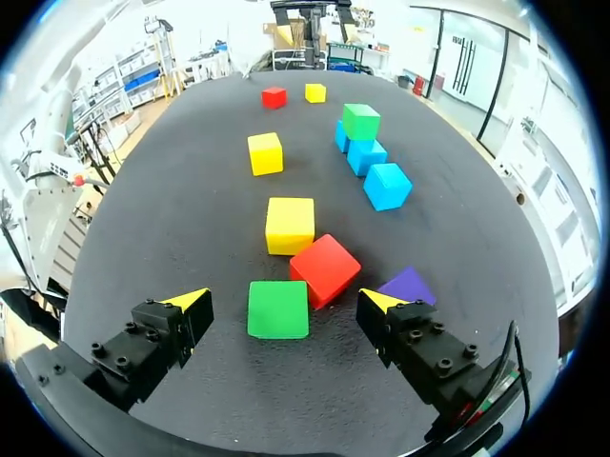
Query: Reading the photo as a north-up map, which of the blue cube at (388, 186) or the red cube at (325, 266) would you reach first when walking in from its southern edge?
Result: the red cube
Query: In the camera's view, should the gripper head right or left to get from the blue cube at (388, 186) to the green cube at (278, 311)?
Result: left
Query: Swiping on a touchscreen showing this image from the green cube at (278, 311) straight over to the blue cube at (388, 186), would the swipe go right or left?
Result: right
